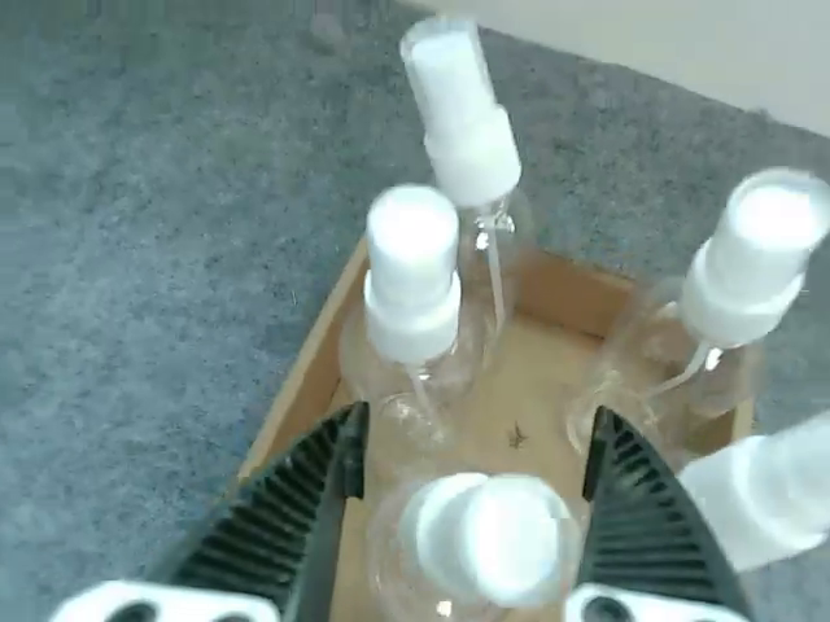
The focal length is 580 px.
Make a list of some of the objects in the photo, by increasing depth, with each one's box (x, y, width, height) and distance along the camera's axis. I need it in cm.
1. clear plastic spray bottle: [680, 412, 150, 159]; 11.3 cm
2. clear plastic spray bottle: [401, 17, 136, 329]; 13.8 cm
3. brown cardboard box: [239, 242, 513, 380]; 25.3 cm

